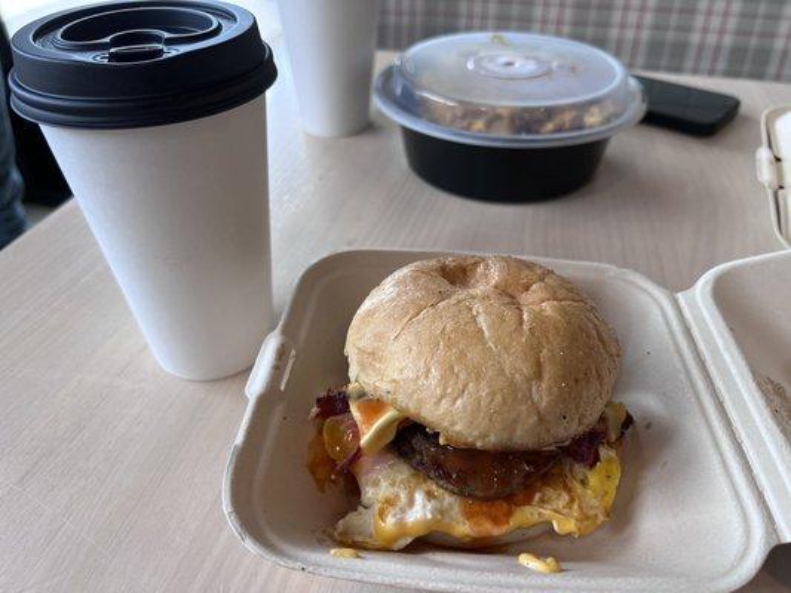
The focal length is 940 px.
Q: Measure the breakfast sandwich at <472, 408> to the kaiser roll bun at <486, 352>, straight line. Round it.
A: 1 inch
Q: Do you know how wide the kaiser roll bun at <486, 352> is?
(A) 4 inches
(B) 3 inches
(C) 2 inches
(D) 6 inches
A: A
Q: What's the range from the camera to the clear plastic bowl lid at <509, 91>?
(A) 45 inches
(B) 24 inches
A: B
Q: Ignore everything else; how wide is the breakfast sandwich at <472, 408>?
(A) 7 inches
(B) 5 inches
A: B
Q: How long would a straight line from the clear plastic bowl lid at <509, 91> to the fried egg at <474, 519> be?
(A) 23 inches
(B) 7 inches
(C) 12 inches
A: C
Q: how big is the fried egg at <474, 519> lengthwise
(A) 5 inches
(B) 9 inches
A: A
